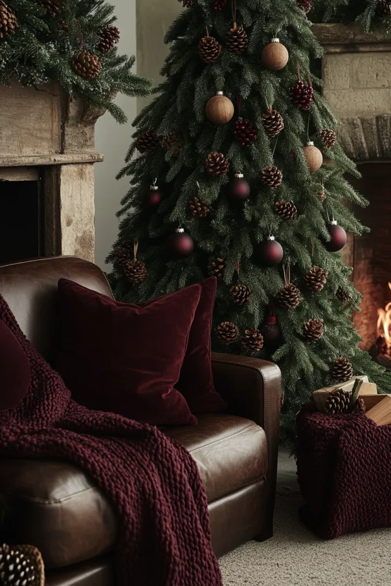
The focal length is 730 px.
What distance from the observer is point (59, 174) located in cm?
295

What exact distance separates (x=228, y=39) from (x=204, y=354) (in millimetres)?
1292

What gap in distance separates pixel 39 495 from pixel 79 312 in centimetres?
71

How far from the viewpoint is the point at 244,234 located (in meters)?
2.92

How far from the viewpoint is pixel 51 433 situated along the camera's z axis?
1822 mm

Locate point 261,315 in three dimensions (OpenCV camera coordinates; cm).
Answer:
(27, 9, 296)

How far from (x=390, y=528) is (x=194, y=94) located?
5.77 ft

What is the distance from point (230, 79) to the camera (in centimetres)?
289

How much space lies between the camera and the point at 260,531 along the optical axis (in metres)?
2.27

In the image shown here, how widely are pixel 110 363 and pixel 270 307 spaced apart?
105cm

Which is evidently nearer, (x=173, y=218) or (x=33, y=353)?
(x=33, y=353)

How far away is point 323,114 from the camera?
10.1 feet

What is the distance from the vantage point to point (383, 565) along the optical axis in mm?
2137

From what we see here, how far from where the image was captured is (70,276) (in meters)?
2.40

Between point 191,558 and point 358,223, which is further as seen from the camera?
point 358,223

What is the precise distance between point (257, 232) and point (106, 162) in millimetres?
1318

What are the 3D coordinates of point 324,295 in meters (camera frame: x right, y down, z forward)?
(0.55, 0.01, 3.07)

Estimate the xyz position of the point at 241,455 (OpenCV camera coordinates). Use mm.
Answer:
(131, 464, 2074)

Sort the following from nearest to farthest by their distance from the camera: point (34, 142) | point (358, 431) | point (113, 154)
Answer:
point (358, 431), point (34, 142), point (113, 154)

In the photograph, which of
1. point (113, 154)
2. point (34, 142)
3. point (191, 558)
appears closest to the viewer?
point (191, 558)

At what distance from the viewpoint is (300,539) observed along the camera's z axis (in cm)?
231

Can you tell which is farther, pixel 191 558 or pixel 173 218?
pixel 173 218

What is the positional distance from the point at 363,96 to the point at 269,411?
1961 millimetres
